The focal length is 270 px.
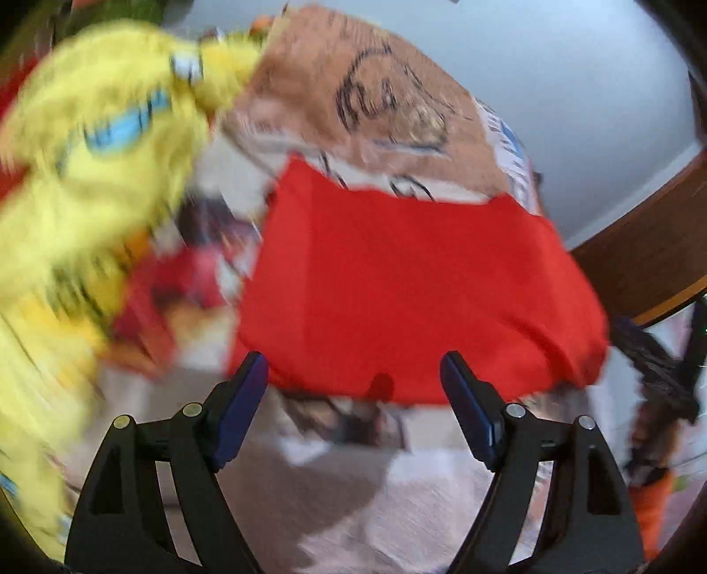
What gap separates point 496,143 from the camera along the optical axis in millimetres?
411

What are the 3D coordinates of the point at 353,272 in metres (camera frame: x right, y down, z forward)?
(0.000, -0.009, 0.189)

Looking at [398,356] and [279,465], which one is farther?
[398,356]

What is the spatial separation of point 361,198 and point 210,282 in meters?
0.148

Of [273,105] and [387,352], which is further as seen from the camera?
[273,105]

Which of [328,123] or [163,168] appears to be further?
[328,123]

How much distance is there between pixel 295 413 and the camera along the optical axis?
0.491ft

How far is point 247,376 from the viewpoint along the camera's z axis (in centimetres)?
9.0

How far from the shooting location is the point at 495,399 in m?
0.076

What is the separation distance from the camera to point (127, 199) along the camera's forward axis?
12.1cm

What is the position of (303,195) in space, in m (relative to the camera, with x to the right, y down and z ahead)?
(-0.040, -0.072, 0.207)

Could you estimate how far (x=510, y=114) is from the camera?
39.59 inches

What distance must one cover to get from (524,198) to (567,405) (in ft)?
1.098

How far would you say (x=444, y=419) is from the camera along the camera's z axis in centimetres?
16.4

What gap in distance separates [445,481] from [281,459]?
0.109 meters

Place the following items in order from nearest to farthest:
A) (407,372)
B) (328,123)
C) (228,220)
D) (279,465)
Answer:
(279,465), (407,372), (228,220), (328,123)

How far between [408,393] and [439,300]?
7.4 cm

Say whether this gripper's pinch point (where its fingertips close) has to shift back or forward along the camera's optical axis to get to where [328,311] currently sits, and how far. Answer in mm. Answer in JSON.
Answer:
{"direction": "forward", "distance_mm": 40}

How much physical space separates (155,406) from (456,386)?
0.572ft

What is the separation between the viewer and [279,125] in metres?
0.272

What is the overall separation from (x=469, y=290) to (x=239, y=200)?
22.4 cm

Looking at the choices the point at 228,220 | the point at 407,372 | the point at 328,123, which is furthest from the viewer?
the point at 328,123

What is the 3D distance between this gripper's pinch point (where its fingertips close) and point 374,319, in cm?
4.9

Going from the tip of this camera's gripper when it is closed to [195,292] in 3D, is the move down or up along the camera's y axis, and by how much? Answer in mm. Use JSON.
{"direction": "up", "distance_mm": 29}

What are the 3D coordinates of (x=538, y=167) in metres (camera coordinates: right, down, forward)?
(1.123, -0.716, 1.245)

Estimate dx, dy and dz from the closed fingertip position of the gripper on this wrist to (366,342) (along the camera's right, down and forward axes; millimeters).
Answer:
(9, 1, 37)

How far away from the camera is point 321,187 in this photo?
0.720 ft
